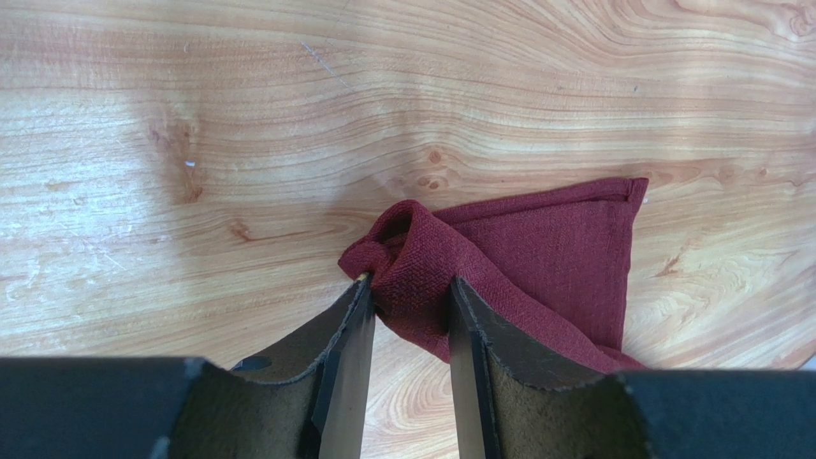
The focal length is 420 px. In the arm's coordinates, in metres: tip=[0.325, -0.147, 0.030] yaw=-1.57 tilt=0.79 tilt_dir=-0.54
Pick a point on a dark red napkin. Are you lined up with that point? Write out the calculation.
Dark red napkin: at (537, 247)
Where the gripper would land if it went straight down: (411, 286)
Gap right in the picture ~ 0.080 m
Gap up in the picture ~ 0.001 m
Picture right, in the arm's axes = (cos(yaw), sin(yaw)) = (cos(-1.57), sin(-1.57)) = (0.001, -1.000)
Picture up, in the arm's axes = (-sin(yaw), cos(yaw)) = (1.000, 0.001)
Move = gap right * picture right + gap up * picture up = 0.080 * (0.001, -1.000) + 0.001 * (1.000, 0.001) = (0.001, -0.080) m
New position = tip + move = (0.325, -0.147) + (0.001, -0.080) = (0.326, -0.227) m
Length of the move = sqrt(0.001**2 + (-0.080)**2) = 0.080 m
Lined up (within 0.02 m)? 0.080 >= 0.02, so no
